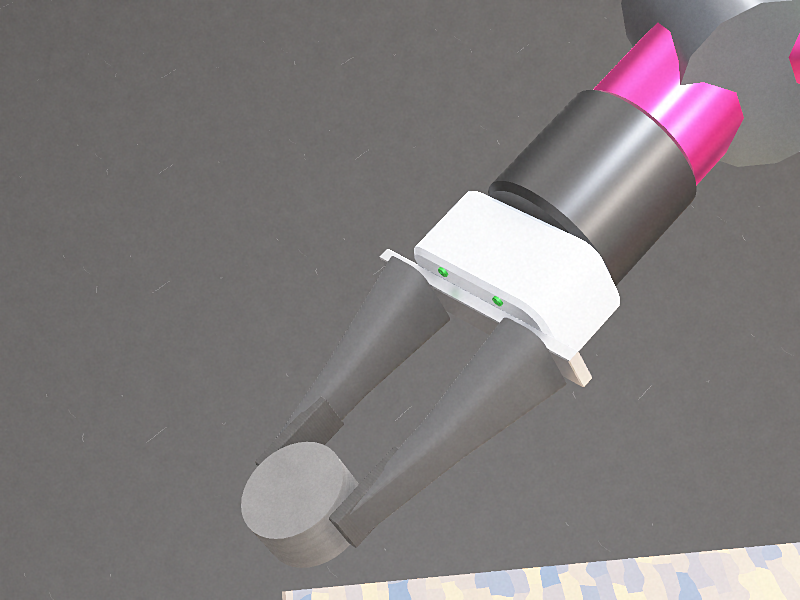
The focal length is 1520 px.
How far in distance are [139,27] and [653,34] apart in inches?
105.09

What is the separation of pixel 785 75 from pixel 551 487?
148.6 centimetres

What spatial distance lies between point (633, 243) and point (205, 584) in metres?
1.43

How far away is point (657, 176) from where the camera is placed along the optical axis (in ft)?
2.06

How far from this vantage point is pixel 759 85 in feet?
2.12

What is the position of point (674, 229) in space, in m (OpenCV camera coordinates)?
(0.465, -0.119, 2.571)

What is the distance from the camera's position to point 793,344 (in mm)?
2321

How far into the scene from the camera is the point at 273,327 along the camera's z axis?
2.38 m

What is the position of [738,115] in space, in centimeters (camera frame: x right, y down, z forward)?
(14.5, -7.9, 65.2)

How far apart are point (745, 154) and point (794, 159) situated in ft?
7.06

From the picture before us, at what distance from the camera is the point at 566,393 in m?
2.24

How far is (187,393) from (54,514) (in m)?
0.29

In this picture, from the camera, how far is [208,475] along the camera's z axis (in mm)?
2122

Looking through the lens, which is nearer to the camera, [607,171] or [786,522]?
[607,171]

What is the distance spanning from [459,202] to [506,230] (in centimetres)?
3.3

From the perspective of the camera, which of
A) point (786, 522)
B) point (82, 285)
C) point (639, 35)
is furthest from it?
point (82, 285)

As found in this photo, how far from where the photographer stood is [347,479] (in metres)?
0.60

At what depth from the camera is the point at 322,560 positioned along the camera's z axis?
0.60 meters

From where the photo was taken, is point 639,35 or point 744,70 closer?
point 744,70

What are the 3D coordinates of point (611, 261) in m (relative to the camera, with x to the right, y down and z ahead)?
(0.087, -0.016, 0.626)

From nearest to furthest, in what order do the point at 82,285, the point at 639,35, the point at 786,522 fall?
the point at 639,35 → the point at 786,522 → the point at 82,285

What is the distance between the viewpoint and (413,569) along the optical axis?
1974mm

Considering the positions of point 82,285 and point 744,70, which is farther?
point 82,285
